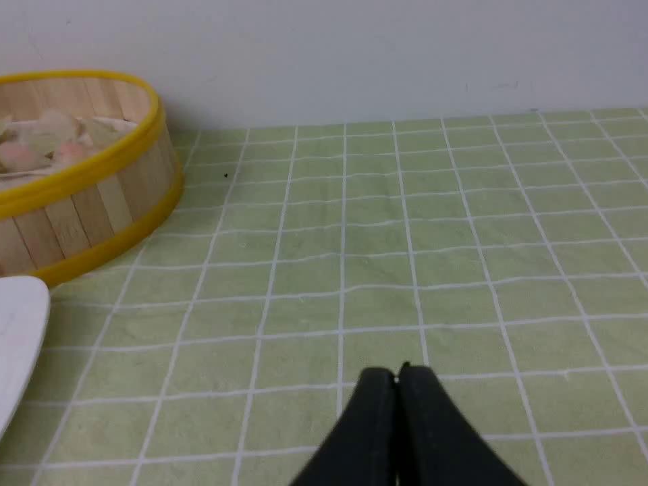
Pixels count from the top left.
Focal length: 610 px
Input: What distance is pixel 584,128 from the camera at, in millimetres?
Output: 553 millimetres
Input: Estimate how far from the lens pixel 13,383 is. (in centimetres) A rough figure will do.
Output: 33 centimetres
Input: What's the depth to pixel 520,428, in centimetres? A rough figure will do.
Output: 29 centimetres
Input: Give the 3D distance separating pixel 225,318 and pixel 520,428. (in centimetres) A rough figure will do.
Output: 19 centimetres
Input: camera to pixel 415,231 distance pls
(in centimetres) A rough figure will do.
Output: 44 centimetres
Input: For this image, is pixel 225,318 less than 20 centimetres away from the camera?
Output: no
